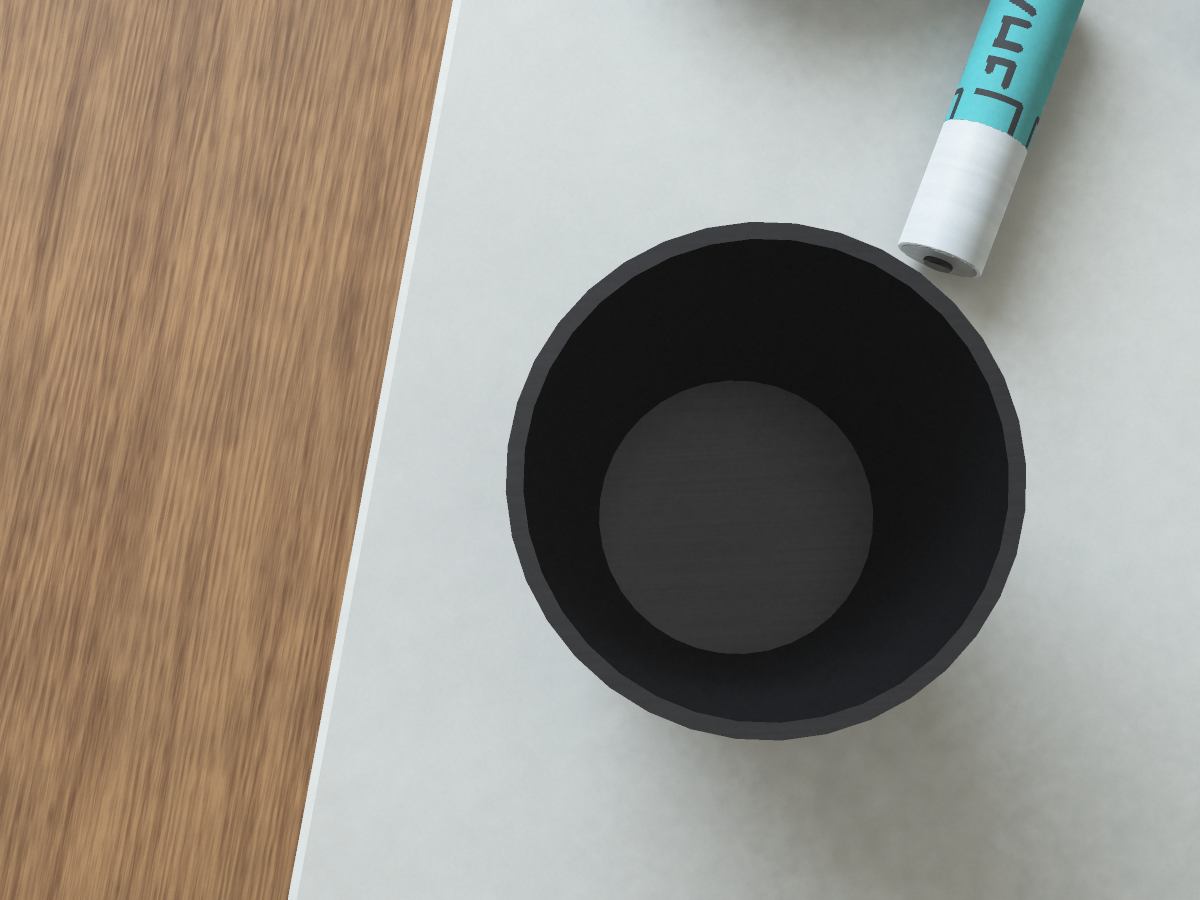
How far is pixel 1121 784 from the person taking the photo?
0.511 meters

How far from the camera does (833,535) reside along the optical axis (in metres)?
0.512

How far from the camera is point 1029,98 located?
1.668 feet

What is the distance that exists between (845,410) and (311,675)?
93.7 centimetres

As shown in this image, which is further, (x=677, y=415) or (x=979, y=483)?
(x=677, y=415)

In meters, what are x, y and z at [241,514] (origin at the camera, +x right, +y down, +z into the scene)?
(-0.204, 0.037, 1.414)

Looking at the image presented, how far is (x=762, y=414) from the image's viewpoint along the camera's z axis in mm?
514

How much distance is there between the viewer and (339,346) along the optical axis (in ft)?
4.674

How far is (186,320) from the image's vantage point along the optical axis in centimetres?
142.6

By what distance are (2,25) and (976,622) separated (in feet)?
3.719

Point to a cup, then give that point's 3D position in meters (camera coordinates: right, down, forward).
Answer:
(766, 481), at (0.034, 0.007, 0.513)

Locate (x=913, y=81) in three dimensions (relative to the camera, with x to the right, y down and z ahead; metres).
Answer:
(0.066, -0.078, 0.526)

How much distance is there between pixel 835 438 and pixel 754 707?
93 millimetres

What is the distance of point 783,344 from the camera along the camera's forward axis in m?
0.487

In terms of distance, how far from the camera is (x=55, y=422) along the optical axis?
1.419m

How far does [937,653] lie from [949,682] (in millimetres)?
92

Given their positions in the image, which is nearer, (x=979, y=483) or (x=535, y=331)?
(x=979, y=483)
